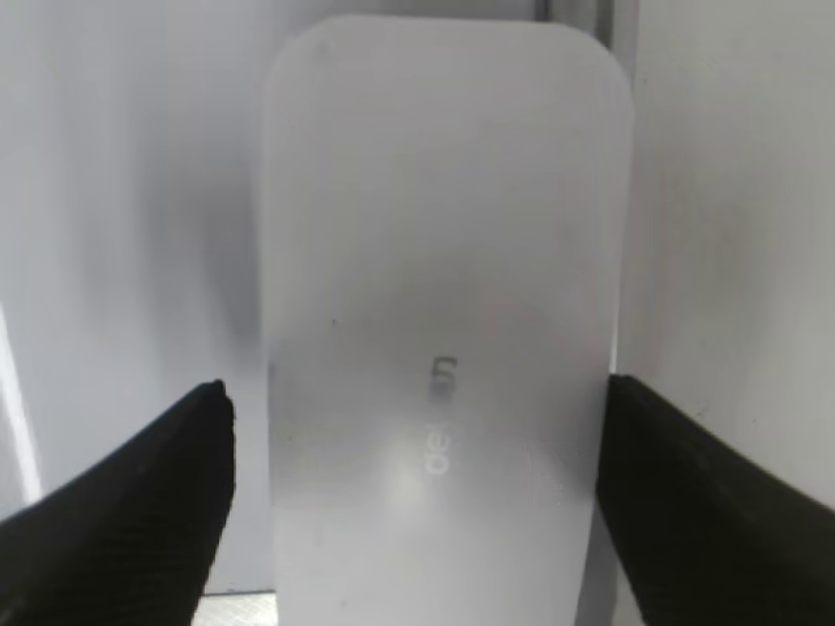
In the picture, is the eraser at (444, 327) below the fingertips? no
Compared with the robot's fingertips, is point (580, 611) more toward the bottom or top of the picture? bottom
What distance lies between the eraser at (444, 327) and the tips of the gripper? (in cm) 2.1 centimeters
